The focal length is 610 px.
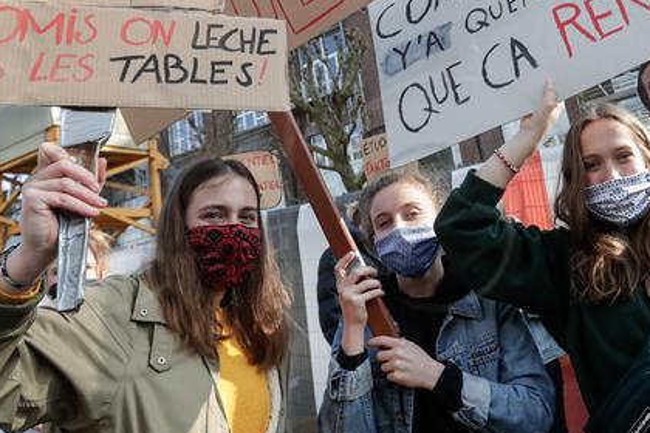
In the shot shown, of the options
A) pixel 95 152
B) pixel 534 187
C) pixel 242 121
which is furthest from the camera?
pixel 242 121

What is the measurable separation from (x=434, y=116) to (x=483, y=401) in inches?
38.6

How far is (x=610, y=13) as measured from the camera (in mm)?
1862

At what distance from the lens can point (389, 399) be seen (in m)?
1.93

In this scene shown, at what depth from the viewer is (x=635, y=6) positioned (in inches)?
71.5

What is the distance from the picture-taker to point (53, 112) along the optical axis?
1394 centimetres

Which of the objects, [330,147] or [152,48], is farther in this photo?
[330,147]

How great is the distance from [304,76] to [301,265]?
9357 mm

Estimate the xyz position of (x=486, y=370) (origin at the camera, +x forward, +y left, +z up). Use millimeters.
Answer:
(1891, -507, -476)

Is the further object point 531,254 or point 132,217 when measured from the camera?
point 132,217

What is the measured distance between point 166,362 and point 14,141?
16262 millimetres

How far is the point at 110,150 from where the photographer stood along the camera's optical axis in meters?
13.7

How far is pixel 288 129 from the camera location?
1933 mm

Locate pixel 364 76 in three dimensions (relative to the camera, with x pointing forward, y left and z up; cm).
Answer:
(2011, -136, 468)

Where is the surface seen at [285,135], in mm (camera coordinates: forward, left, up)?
(1958, 115, 259)

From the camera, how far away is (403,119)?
7.41ft

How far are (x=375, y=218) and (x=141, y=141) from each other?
0.83 metres

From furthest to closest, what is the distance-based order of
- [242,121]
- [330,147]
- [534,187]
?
[242,121]
[330,147]
[534,187]

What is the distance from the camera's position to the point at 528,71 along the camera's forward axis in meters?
1.96

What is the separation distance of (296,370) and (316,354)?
0.27 metres

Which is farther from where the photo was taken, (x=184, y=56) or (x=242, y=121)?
(x=242, y=121)

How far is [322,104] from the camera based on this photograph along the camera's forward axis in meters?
14.3

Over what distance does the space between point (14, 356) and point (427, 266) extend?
1121 millimetres
